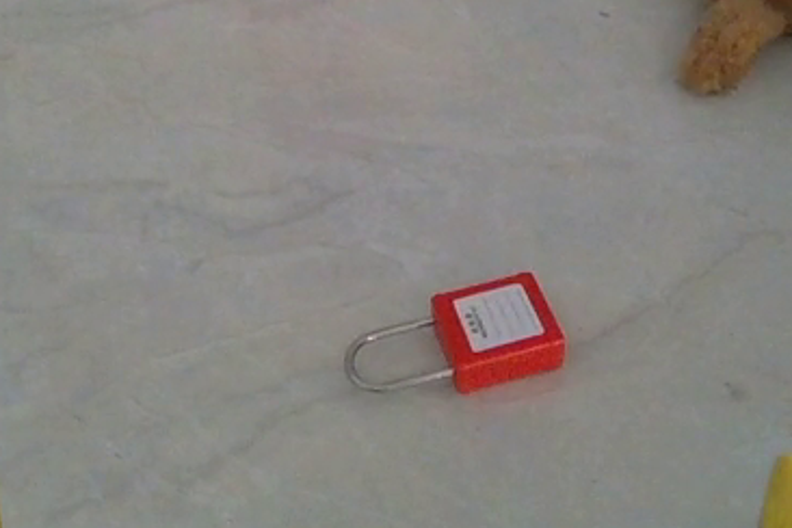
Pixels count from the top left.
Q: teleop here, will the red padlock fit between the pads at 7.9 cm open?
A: Yep.
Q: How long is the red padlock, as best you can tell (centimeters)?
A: 8.7 cm.
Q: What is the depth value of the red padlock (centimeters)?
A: 33.8 cm.
